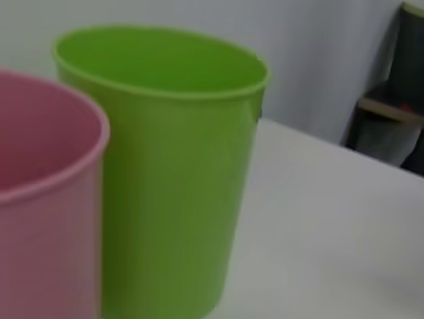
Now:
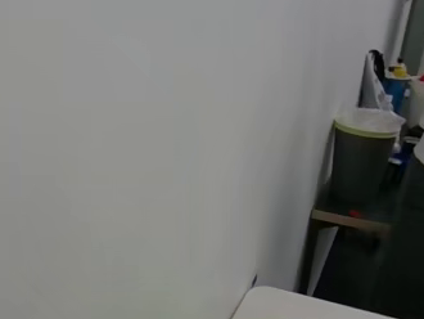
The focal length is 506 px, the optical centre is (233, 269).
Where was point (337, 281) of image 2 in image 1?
hidden
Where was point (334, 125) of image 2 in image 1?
[401, 8]
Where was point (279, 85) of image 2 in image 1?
out of view
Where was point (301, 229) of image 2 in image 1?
[339, 108]
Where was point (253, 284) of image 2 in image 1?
hidden
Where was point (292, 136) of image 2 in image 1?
out of view
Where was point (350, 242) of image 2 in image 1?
hidden
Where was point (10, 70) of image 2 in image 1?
out of view
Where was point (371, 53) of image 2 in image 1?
out of view
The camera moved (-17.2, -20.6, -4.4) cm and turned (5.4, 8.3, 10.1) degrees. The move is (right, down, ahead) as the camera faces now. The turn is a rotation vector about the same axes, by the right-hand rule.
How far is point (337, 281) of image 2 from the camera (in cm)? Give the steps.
Match in image 1: hidden, so can't triangulate
Depth by eye: about 257.5 cm
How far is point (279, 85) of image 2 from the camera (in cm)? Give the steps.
Match in image 1: out of view, so can't triangulate
Depth by eye: about 81.3 cm
